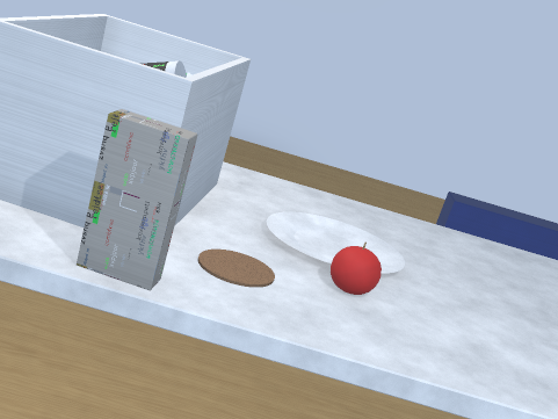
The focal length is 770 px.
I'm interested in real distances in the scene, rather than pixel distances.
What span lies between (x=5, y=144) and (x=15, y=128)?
0.087 feet

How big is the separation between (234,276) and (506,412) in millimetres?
355

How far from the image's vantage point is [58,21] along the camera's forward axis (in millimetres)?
1099

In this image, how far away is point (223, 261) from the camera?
3.285 feet

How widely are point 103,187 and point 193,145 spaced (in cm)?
10.8

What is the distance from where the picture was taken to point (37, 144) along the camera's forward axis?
0.964 m

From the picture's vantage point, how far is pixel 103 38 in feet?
4.244

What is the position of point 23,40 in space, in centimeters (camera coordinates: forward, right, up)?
(93.3, -30.9, 20.5)

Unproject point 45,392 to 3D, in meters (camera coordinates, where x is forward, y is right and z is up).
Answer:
(2.029, -0.628, -0.493)

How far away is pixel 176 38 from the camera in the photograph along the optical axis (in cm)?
127.6

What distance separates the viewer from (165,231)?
84.3 cm

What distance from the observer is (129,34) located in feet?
4.217

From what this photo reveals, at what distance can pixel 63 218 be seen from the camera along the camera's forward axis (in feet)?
3.230

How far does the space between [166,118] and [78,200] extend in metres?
0.160

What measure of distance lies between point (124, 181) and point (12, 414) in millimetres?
1299

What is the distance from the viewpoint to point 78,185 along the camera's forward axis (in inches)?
38.18

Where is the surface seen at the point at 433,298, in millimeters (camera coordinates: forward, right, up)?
(1111, 220, -128)
